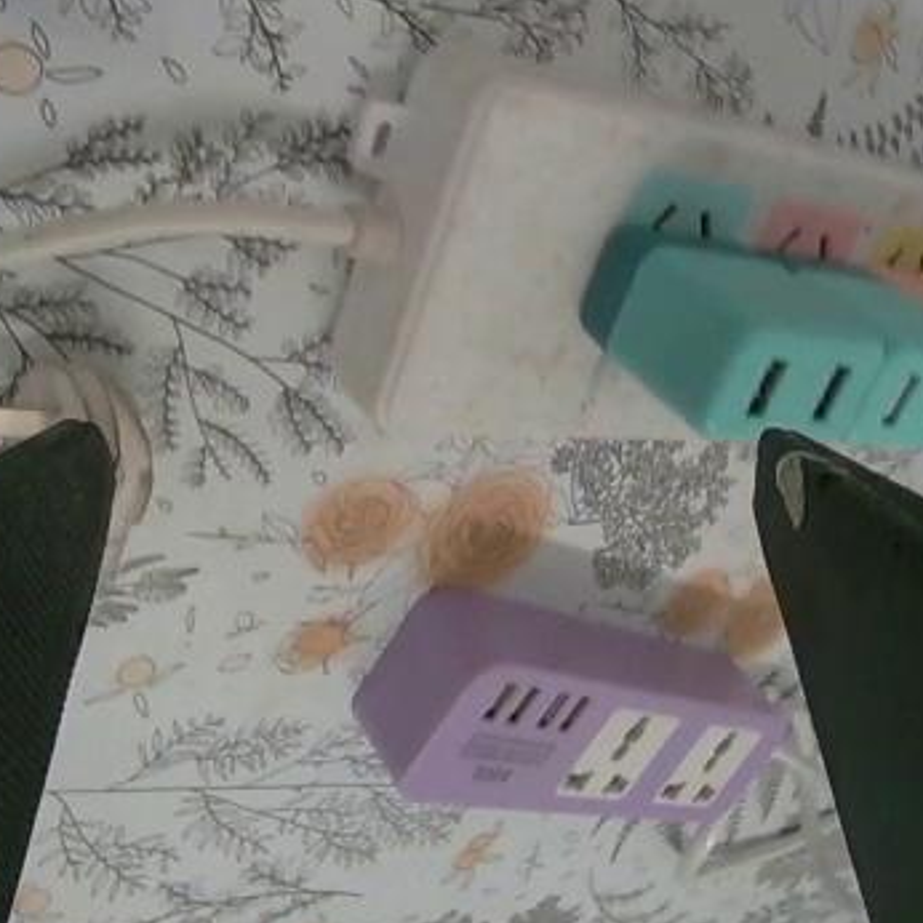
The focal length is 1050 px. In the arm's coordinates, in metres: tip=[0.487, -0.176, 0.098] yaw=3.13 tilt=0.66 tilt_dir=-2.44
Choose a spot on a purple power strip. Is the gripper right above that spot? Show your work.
Purple power strip: pixel (497, 700)
Where the gripper would land: (225, 251)
Offset right in the picture ≈ 0.055 m
Offset up in the picture ≈ -0.132 m
Picture right, in the arm's axes = (cos(yaw), sin(yaw)) = (cos(3.13), sin(3.13)) = (-1.000, 0.012)
Picture up, in the arm's axes = (-sin(yaw), cos(yaw)) = (-0.012, -1.000)
Move = offset right · picture right + offset up · picture up = 0.055 · (-1.000, 0.012) + (-0.132) · (-0.012, -1.000) = (-0.053, 0.133) m
New position = tip + move = (0.487, -0.176) + (-0.053, 0.133) = (0.434, -0.043) m
Length of the move = √((-0.053)² + 0.133²) = 0.143 m
Lined up (within 0.02 m)? 0.143 ≥ 0.02, so no
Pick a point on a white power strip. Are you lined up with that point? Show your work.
White power strip: pixel (510, 172)
Where the gripper would land: (225, 251)
Offset right in the picture ≈ 0.047 m
Offset up in the picture ≈ 0.019 m
Picture right, in the arm's axes = (cos(yaw), sin(yaw)) = (cos(3.13), sin(3.13)) = (-1.000, 0.012)
Picture up, in the arm's axes = (-sin(yaw), cos(yaw)) = (-0.012, -1.000)
Move = offset right · picture right + offset up · picture up = 0.047 · (-1.000, 0.012) + 0.019 · (-0.012, -1.000) = (-0.047, -0.018) m
New position = tip + move = (0.487, -0.176) + (-0.047, -0.018) = (0.440, -0.194) m
Length of the move = √((-0.047)² + (-0.018)²) = 0.050 m
Lined up (within 0.02 m)? 0.050 ≥ 0.02, so no
